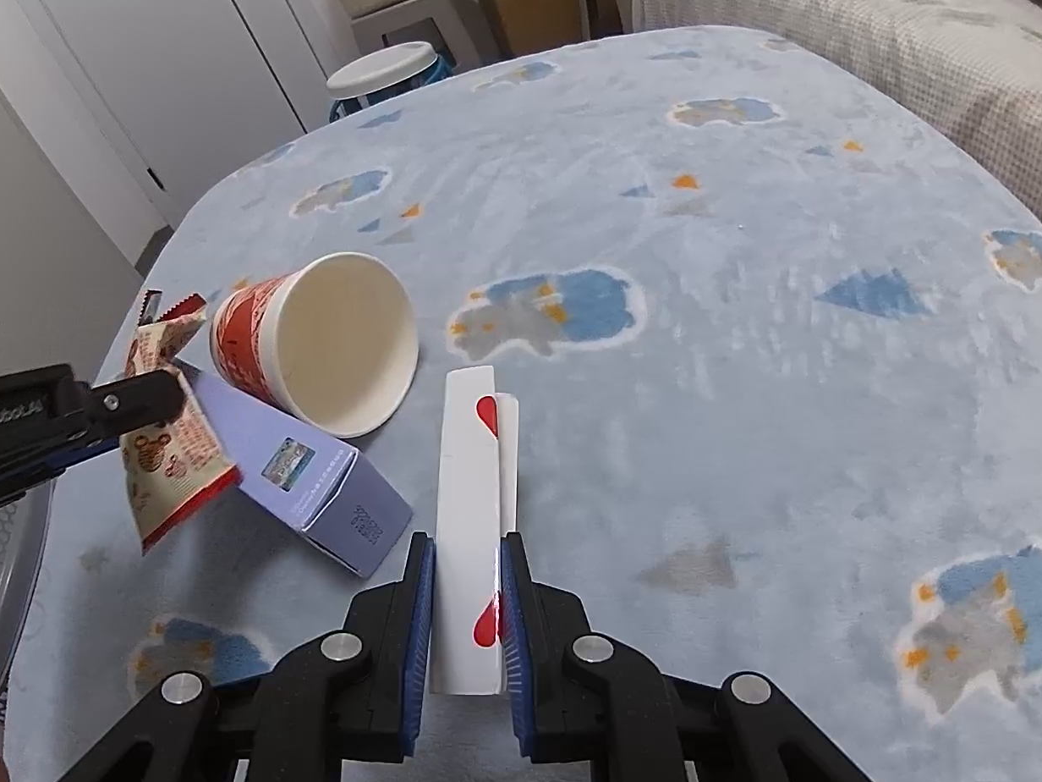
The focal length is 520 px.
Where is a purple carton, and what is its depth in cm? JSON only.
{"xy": [312, 479], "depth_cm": 15.2}
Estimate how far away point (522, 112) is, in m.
0.364
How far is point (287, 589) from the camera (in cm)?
18.3
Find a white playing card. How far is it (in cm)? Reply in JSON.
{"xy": [467, 655], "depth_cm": 10.8}
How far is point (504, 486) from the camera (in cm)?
13.4
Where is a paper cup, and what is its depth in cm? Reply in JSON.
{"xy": [321, 342], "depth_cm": 18.8}
